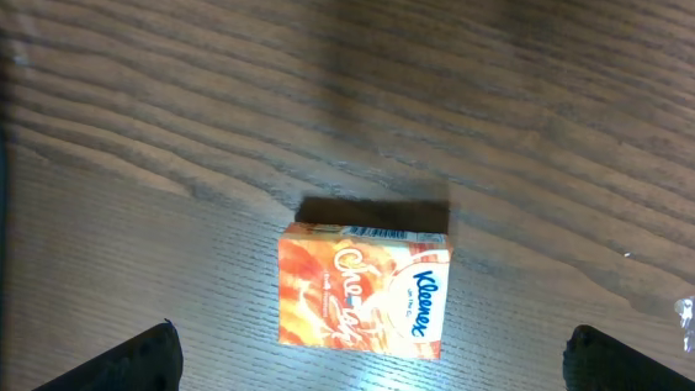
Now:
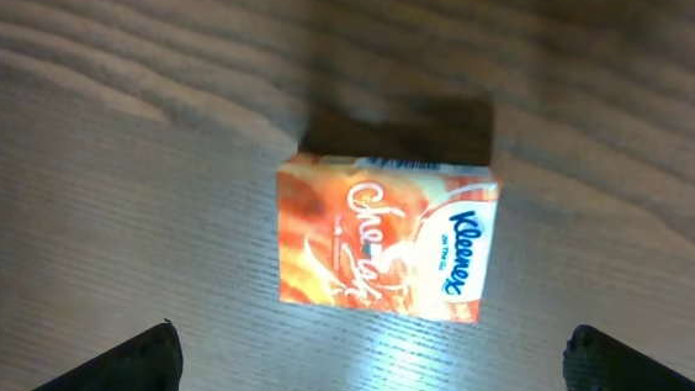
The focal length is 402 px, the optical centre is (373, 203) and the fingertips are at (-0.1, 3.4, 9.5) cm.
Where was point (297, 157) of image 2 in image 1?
[294, 225]
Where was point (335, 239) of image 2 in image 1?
[325, 293]
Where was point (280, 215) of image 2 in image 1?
[280, 273]
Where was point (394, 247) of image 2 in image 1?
[371, 298]
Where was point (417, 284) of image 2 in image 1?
[389, 328]
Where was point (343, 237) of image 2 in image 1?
[331, 291]
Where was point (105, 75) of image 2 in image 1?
[140, 160]
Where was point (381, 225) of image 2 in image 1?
[360, 281]
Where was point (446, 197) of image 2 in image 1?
[410, 260]
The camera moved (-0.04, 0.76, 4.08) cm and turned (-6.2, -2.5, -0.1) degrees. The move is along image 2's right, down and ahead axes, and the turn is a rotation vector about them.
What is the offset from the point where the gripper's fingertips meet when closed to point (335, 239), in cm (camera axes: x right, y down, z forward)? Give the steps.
In image 1: (325, 293)
Lens distortion: small
Corrected for the turn = (325, 293) rotated by (6.2, 2.5, 0.1) degrees = (343, 248)
Shift in y = 248 - 239 = 9 px, too small to triangulate
Depth ~ 13.7 cm
Right of the camera = (x - centre x) * depth / focal length = (335 - 373) * 13.7 / 402 = -1.3 cm
Down from the camera = (y - centre y) * depth / focal length = (239 - 203) * 13.7 / 402 = 1.2 cm
From the fingertips = (right, down, depth) - fingertips = (-1.3, 1.2, 13.7) - (-0.1, 3.4, 9.5) = (-1.2, -2.2, 4.2) cm
If I closed now, would that point be between the fingertips? no
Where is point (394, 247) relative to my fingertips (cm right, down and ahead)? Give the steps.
In image 1: (371, 298)
Lens distortion: small
Corrected for the turn = (371, 298) rotated by (6.2, 2.5, 0.1) degrees = (388, 253)
Shift in x = 388 - 394 = -6 px, too small to triangulate
Depth ~ 13.7 cm
Right of the camera = (x - centre x) * depth / focal length = (394 - 373) * 13.7 / 402 = 0.7 cm
Down from the camera = (y - centre y) * depth / focal length = (247 - 203) * 13.7 / 402 = 1.5 cm
From the fingertips = (right, down, depth) - fingertips = (0.7, 1.5, 13.7) - (-0.1, 3.4, 9.5) = (0.8, -1.9, 4.2) cm
If I closed now, would that point be between the fingertips? no
